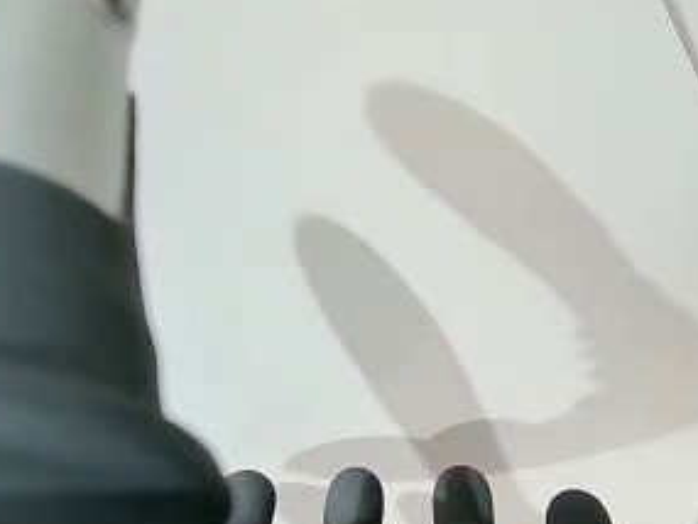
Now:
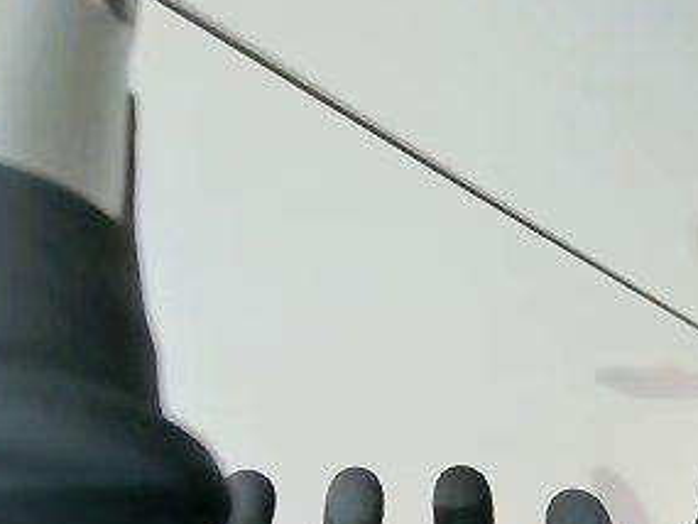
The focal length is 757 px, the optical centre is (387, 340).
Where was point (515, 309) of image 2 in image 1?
[638, 191]
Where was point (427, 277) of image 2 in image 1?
[568, 117]
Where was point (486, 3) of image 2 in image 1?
out of view
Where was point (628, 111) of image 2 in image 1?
out of view
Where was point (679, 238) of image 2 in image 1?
out of view
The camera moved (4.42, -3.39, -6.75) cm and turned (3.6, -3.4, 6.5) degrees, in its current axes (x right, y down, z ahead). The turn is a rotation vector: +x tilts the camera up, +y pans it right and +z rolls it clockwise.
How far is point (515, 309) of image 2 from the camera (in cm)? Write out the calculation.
Match in image 1: (638, 191)
Lens distortion: small
Without the rotation = (638, 191) rotated by (-3.6, 3.4, -6.5) degrees = (669, 207)
Disparity in x = 669 - 515 = 154 px
Pixels from centre = 669 - 387 = 282 px
Depth = (focal length × move right - pixels from centre × move ahead) / disparity = (757 × 4.42 - 282 × (-6.75)) / 154 = (3345.94 - (-1903.5)) / 154 = 5249.44 / 154 = 34.1 cm
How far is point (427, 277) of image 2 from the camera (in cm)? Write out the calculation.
Match in image 1: (568, 117)
Lens distortion: small
Without the rotation = (568, 117) rotated by (-3.6, 3.4, -6.5) degrees = (589, 143)
Disparity in x = 589 - 427 = 162 px
Pixels from centre = 589 - 387 = 202 px
Depth = (focal length × move right - pixels from centre × move ahead) / disparity = (757 × 4.42 - 202 × (-6.75)) / 162 = (3345.94 - (-1363.5)) / 162 = 4709.44 / 162 = 29.1 cm
